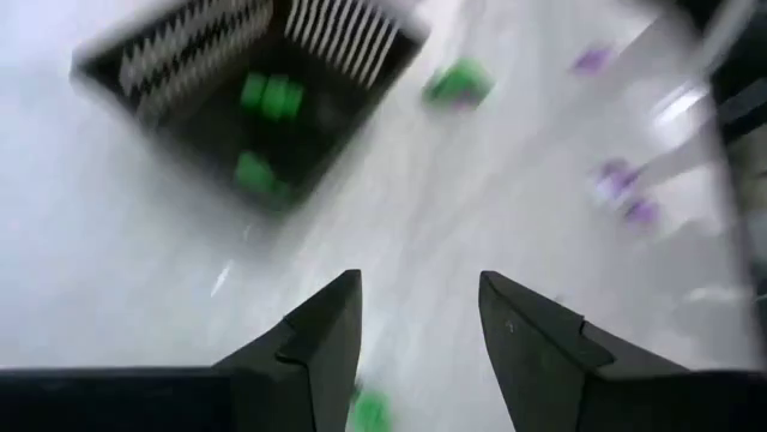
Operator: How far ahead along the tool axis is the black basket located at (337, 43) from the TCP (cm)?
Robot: 19.4 centimetres
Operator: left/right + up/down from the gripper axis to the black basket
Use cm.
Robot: left 4.5 centimetres and up 7.8 centimetres
